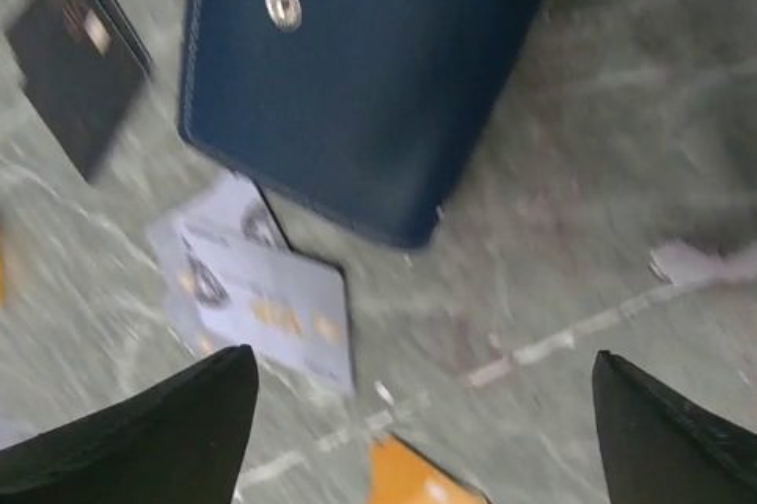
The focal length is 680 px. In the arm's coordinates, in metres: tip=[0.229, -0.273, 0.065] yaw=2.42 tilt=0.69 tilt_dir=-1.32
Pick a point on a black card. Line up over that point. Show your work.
Black card: pixel (76, 44)
Spot straight below the gripper: (538, 272)
Gap right in the image ≈ -0.202 m
Gap up in the image ≈ 0.040 m
Image right, in the arm's axes = (cos(yaw), sin(yaw)) = (cos(2.42), sin(2.42)) = (-0.751, 0.661)
Image up, in the arm's axes = (-sin(yaw), cos(yaw)) = (-0.661, -0.751)
Move = gap right × image right + gap up × image up = -0.202 × (-0.751, 0.661) + 0.040 × (-0.661, -0.751) = (0.125, -0.164) m
Target = tip + move = (0.229, -0.273) + (0.125, -0.164) = (0.354, -0.437) m
Distance to move = √(0.125² + (-0.164)²) = 0.206 m
Lined up before moving (within 0.02 m)? 0.206 ≥ 0.02, so no
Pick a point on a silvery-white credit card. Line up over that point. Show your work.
Silvery-white credit card: pixel (269, 295)
Spot straight below the gripper: (538, 272)
Gap right in the image ≈ -0.111 m
Gap up in the image ≈ -0.044 m
Image right, in the arm's axes = (cos(yaw), sin(yaw)) = (cos(2.42), sin(2.42)) = (-0.751, 0.661)
Image up, in the arm's axes = (-sin(yaw), cos(yaw)) = (-0.661, -0.751)
Move = gap right × image right + gap up × image up = -0.111 × (-0.751, 0.661) + (-0.044) × (-0.661, -0.751) = (0.112, -0.040) m
Target = tip + move = (0.229, -0.273) + (0.112, -0.040) = (0.341, -0.313) m
Distance to move = √(0.112² + (-0.040)²) = 0.119 m
Lined up before moving (within 0.02 m)? 0.119 ≥ 0.02, so no
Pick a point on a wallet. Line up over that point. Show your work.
Wallet: pixel (362, 8)
Spot straight below the gripper: (538, 272)
Gap right in the image ≈ -0.033 m
Gap up in the image ≈ 0.068 m
Image right, in the arm's axes = (cos(yaw), sin(yaw)) = (cos(2.42), sin(2.42)) = (-0.751, 0.661)
Image up, in the arm's axes = (-sin(yaw), cos(yaw)) = (-0.661, -0.751)
Move = gap right × image right + gap up × image up = -0.033 × (-0.751, 0.661) + 0.068 × (-0.661, -0.751) = (-0.020, -0.073) m
Target = tip + move = (0.229, -0.273) + (-0.020, -0.073) = (0.209, -0.346) m
Distance to move = √((-0.020)² + (-0.073)²) = 0.076 m
Lined up before moving (within 0.02 m)? 0.076 ≥ 0.02, so no
